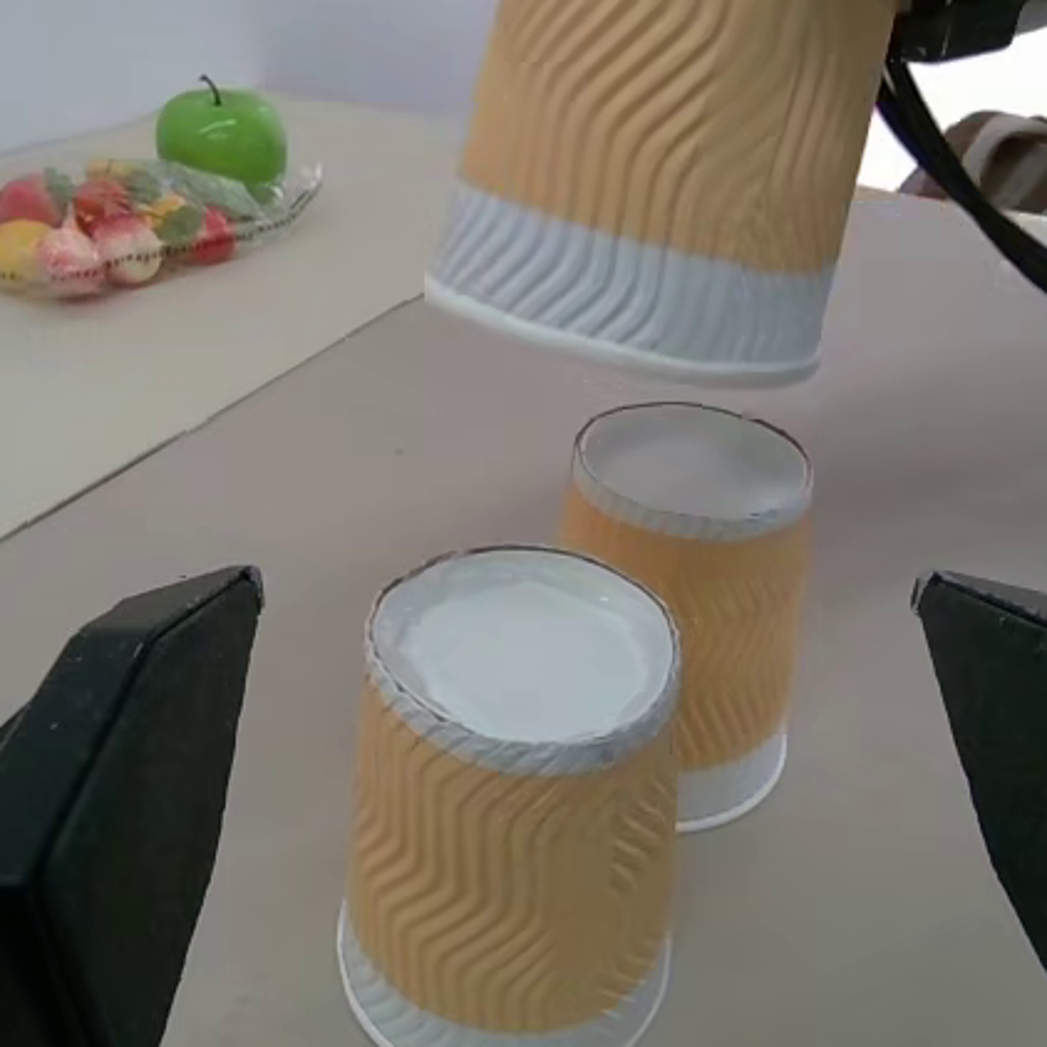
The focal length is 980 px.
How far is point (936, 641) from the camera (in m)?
0.098
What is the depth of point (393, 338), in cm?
46.8
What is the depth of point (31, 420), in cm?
39.0
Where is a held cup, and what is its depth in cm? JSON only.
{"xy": [666, 142], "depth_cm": 13.9}
